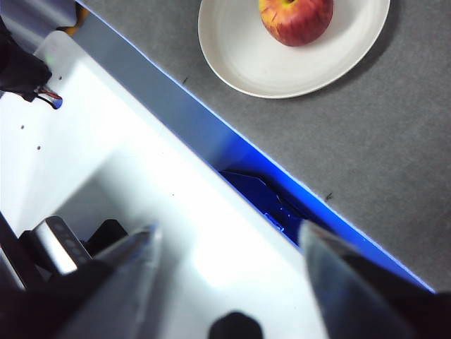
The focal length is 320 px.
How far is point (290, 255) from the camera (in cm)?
31.3
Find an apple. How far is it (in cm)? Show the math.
Location: (297, 22)
Endpoints: (263, 23), (329, 23)
Apparent size = 329 - 263 = 66 px
Actual size ≈ 6.5 cm
Depth = focal length * actual size / apparent size = 320 * 6.5 / 66 = 31.5 cm
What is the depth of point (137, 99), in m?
0.410
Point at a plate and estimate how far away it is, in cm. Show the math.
Location: (249, 60)
Endpoints: (201, 49), (369, 49)
Apparent size = 369 - 201 = 168 px
Actual size ≈ 17.9 cm
Depth = focal length * actual size / apparent size = 320 * 17.9 / 168 = 34.1 cm
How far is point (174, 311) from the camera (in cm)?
34.9
